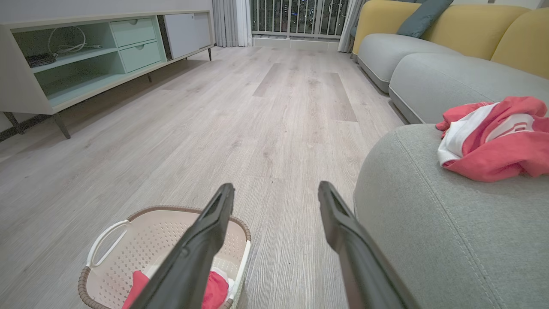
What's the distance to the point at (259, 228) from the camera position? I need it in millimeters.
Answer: Around 667 millimeters
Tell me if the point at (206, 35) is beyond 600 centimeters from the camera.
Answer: No
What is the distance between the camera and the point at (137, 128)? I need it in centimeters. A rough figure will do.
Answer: Around 119 centimeters
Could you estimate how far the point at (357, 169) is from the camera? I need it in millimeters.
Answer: Around 918 millimeters
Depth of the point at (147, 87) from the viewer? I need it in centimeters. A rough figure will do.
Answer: Around 177 centimeters
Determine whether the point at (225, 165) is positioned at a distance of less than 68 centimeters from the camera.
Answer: No
